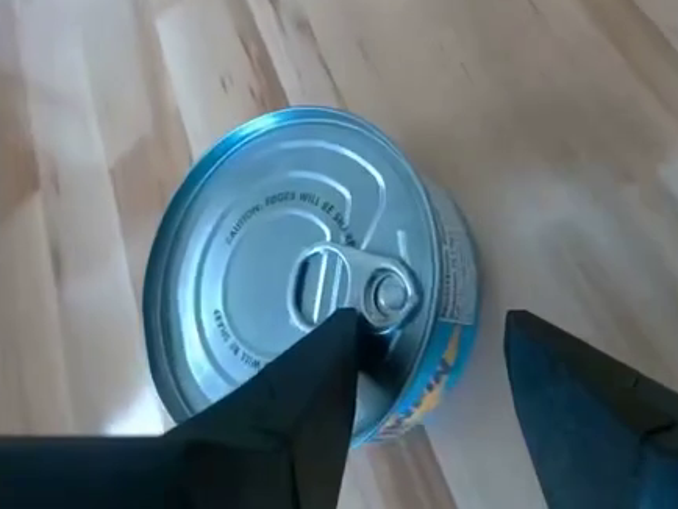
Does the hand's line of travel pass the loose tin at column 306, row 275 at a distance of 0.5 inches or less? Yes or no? No.
